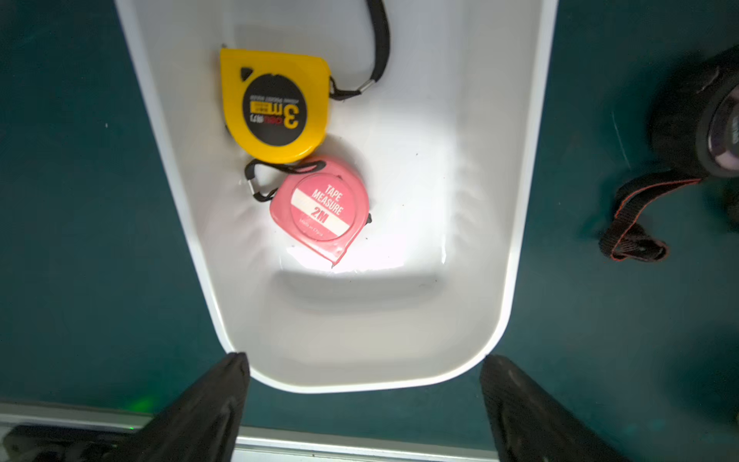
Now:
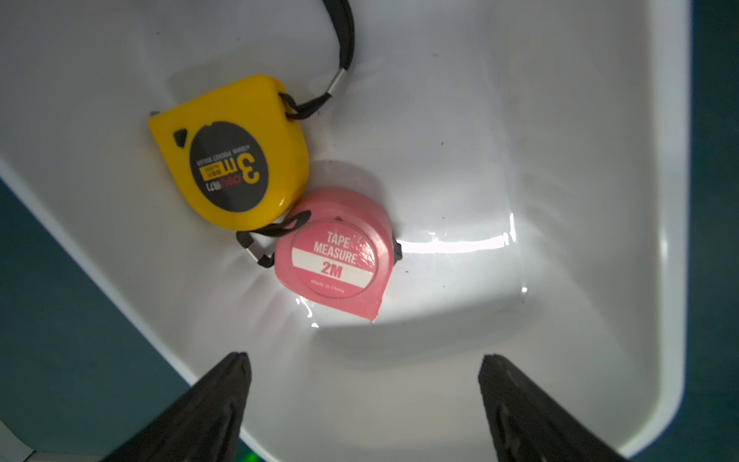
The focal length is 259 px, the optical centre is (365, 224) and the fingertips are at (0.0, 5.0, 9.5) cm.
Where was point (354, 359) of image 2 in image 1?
[302, 303]
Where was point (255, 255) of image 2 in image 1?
[253, 189]
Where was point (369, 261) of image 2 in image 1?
[350, 216]
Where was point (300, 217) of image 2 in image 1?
[318, 164]
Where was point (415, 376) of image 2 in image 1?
[350, 321]
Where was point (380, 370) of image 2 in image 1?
[322, 314]
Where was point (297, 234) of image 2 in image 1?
[304, 179]
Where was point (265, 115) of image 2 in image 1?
[317, 86]
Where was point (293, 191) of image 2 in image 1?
[315, 145]
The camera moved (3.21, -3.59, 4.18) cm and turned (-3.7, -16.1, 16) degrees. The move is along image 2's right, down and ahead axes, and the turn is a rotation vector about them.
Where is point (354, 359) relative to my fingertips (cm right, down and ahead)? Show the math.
In image 1: (302, 303)
Lens distortion: small
Without the rotation = (302, 303) rotated by (3.7, 16.1, -16) degrees = (396, 288)
Disparity in y = 288 - 359 = -71 px
Pixels from centre = 288 - 224 = 64 px
Depth = (focal length · move down - pixels from centre · move ahead) / disparity = (259 · (-3.59) - 64 · 4.18) / (-71) = (-929.81 - 267.52) / (-71) = -1197.33 / (-71) = 16.9 cm
Right of the camera ≈ -0.8 cm
Down from the camera ≈ 8.2 cm
Offset = (right, down, depth) - fingertips = (-0.8, 8.2, 16.9) - (0.0, 5.0, 9.5) = (-0.8, 3.2, 7.4) cm
Would closing now pinch that exact spot? no
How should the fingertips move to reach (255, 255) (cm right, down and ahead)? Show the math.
In image 1: (253, 189)
Lens distortion: small
Without the rotation = (253, 189) rotated by (3.7, 16.1, -16) degrees = (324, 196)
Disparity in x = 324 - 255 = 69 px
Pixels from centre = 324 - 365 = -41 px
Depth = (focal length · move right - pixels from centre · move ahead) / disparity = (259 · 3.21 - (-41) · 4.18) / 69 = (831.39 - (-171.38)) / 69 = 1002.77 / 69 = 14.5 cm
Right of the camera = (x - centre x) · depth / focal length = (255 - 365) · 14.5 / 259 = -6.2 cm
Down from the camera = (y - centre y) · depth / focal length = (255 - 224) · 14.5 / 259 = 1.7 cm
Offset = (right, down, depth) - fingertips = (-6.2, 1.7, 14.5) - (0.0, 5.0, 9.5) = (-6.2, -3.3, 5.0) cm
Would closing now pinch that exact spot? no
